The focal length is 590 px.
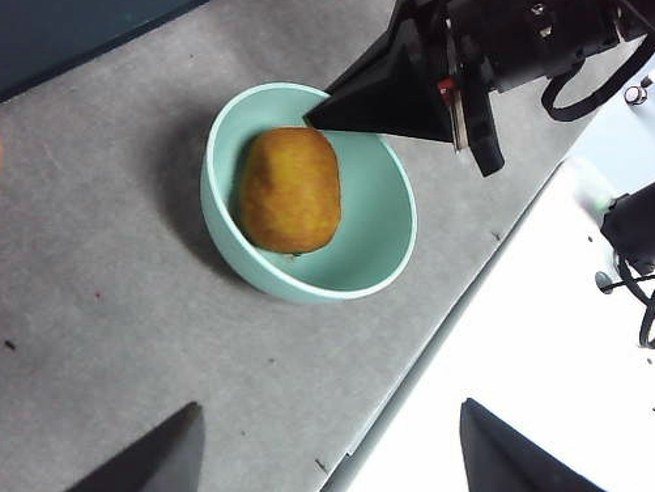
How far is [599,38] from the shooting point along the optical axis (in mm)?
267

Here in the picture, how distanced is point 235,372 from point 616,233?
347 millimetres

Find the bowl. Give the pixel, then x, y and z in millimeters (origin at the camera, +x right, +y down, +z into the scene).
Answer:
(378, 240), at (28, -3, 326)

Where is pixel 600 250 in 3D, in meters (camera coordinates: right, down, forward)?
(0.225, 0.004, 0.488)

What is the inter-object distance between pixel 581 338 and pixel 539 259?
0.214 feet

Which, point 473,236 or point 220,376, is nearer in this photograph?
point 220,376

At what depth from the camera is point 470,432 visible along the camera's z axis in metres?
0.11

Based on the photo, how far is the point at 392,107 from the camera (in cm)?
30.8

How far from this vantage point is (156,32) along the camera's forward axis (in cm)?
36.2

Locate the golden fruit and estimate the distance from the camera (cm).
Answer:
[289, 189], 29.9 cm

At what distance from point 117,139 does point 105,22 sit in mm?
71

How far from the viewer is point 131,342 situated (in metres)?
0.28

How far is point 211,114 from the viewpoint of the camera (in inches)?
14.11

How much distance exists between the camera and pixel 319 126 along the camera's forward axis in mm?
336

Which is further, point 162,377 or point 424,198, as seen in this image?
point 424,198

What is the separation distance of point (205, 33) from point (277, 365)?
0.21 m

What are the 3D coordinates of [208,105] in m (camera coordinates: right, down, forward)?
(-0.071, -0.084, 0.360)

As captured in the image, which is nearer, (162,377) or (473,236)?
(162,377)

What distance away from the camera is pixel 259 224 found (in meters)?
0.30
